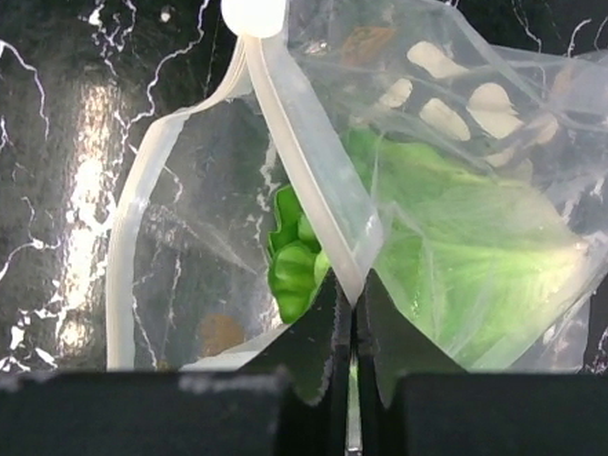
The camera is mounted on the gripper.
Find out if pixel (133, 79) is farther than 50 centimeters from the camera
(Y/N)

N

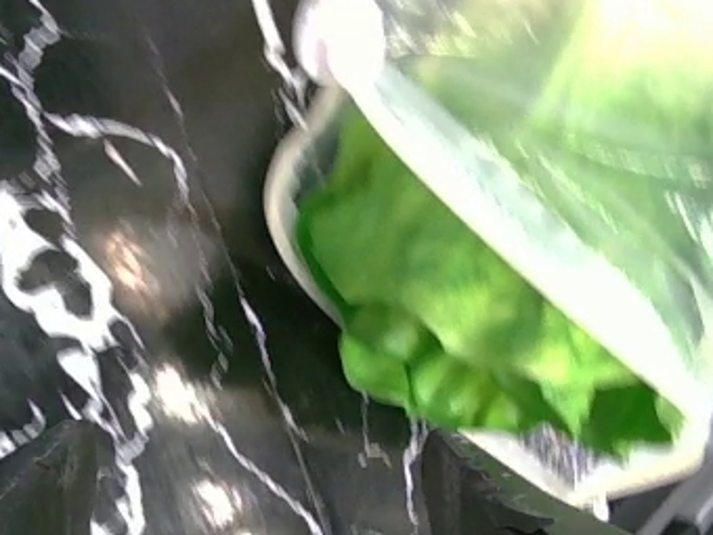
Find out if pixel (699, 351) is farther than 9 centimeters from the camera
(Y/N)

Y

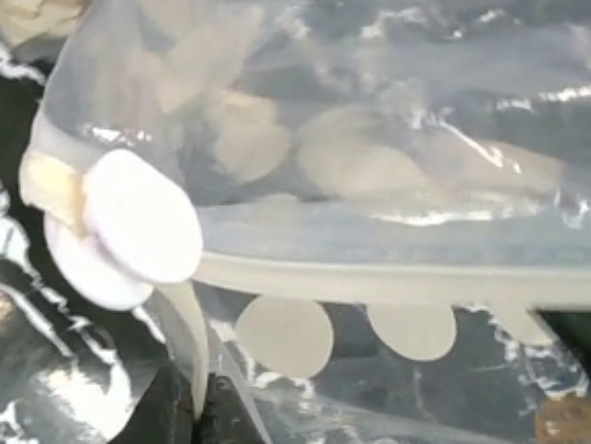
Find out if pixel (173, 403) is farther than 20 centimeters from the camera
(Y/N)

N

